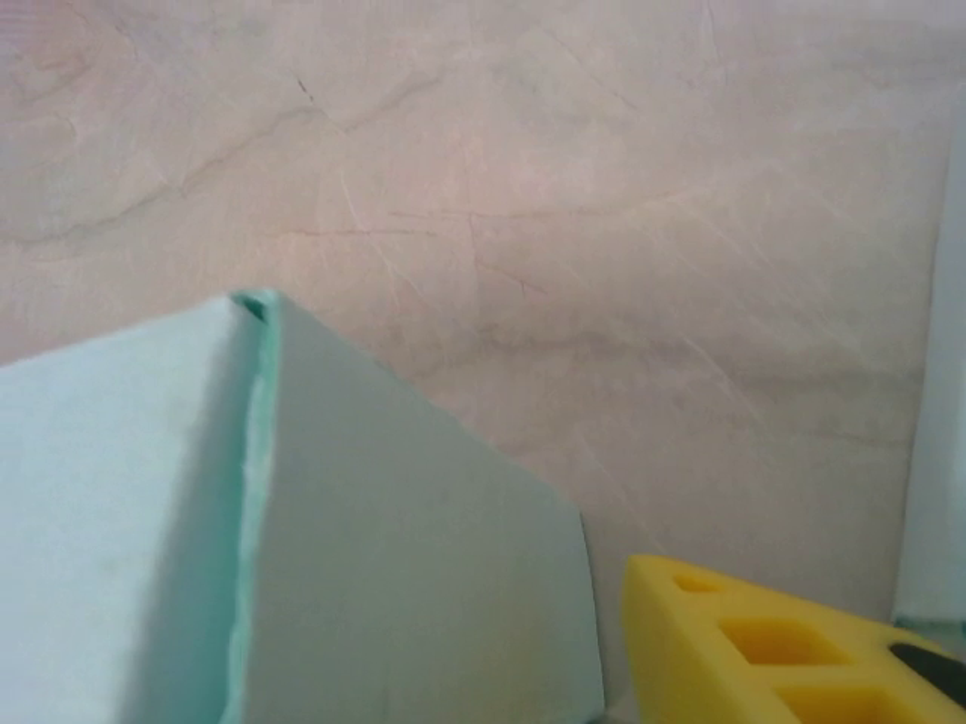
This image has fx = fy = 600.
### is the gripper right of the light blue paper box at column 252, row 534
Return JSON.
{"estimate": true}

